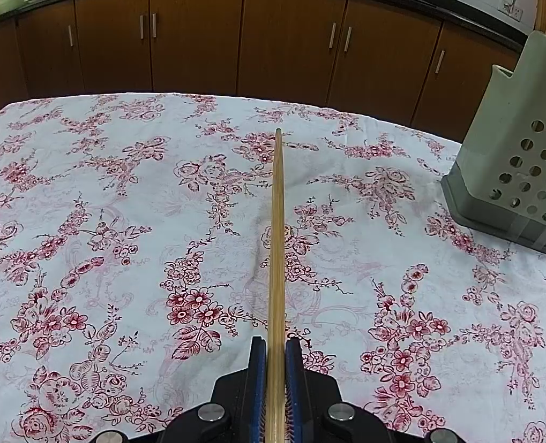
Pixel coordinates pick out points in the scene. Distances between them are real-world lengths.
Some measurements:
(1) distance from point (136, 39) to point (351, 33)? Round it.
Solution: 86 centimetres
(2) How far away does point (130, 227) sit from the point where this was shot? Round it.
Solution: 17 centimetres
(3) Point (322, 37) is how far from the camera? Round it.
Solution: 112 centimetres
